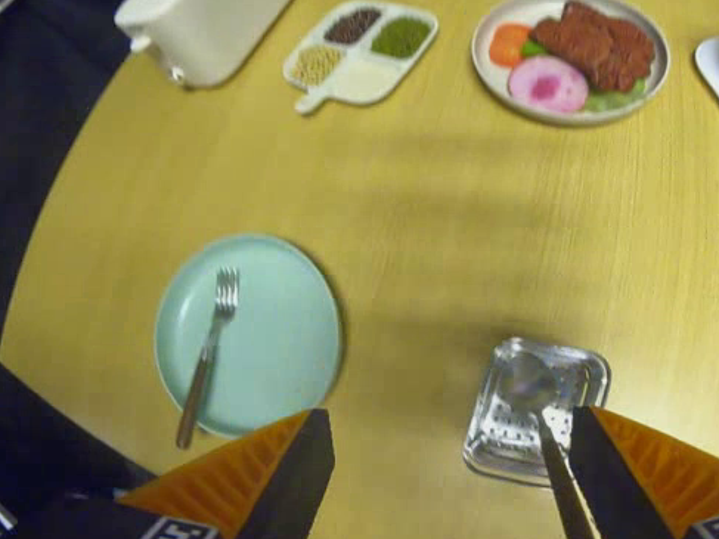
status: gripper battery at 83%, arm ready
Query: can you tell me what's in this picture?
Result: a robot gripper's view of a wooden table with a fork on a pale green plate, a small metal tray with a utensil in it, a plate of food, a divided dish and a white appliance.
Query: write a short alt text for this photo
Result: a gripper reaches over a wooden table set with dishes and food.
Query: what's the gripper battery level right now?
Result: the gripper battery is at 83%.
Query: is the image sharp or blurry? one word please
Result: blurry
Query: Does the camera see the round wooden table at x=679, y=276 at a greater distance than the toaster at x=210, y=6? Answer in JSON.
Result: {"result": false}
